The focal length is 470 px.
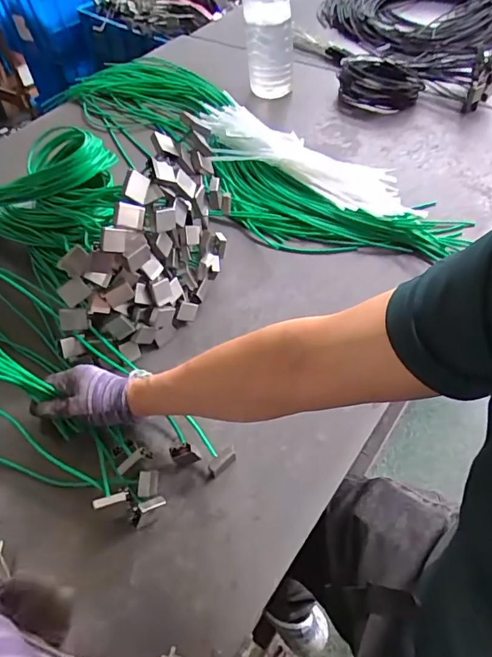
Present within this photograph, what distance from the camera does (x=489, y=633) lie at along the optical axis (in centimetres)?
29.9

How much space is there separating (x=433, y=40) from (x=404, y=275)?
71.3 centimetres

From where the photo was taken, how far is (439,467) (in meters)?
1.183

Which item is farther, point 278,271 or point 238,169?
point 238,169

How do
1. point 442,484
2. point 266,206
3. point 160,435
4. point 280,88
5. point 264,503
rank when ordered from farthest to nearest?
point 442,484 > point 280,88 > point 266,206 > point 160,435 > point 264,503

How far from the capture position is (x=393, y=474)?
47.88 inches

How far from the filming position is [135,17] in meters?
1.453

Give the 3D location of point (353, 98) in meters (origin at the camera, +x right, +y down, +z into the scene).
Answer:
(0.224, -0.479, 0.959)

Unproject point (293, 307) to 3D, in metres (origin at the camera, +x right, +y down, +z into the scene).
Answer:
(0.071, -0.031, 0.694)

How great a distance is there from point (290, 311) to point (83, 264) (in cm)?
29.1

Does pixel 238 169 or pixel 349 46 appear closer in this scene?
pixel 238 169

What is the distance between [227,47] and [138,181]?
34.86 inches

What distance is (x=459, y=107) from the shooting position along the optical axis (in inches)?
36.09

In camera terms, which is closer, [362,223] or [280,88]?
[362,223]

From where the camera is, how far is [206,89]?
1045mm

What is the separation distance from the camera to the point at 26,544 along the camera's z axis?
1.760 feet

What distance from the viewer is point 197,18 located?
1.427m

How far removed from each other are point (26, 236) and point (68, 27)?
1237 mm

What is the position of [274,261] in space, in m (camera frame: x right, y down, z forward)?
(0.045, -0.106, 0.741)

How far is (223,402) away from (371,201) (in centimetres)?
45.7

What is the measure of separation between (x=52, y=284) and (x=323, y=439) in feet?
1.556

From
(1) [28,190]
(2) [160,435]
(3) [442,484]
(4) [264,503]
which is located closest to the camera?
(4) [264,503]

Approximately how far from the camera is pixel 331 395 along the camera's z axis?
401mm
